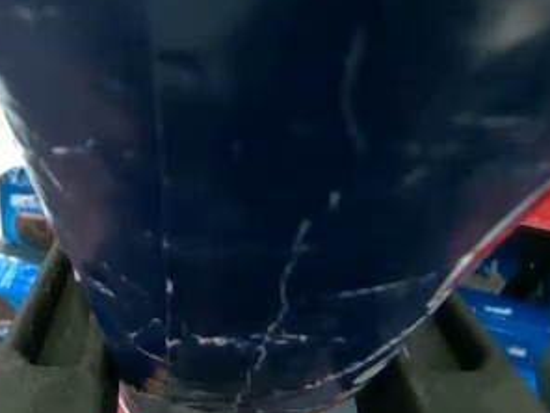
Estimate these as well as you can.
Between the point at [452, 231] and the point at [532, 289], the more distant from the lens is the point at [532, 289].
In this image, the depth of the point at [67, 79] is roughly 40 mm.
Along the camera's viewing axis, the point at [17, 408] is 71 mm out.
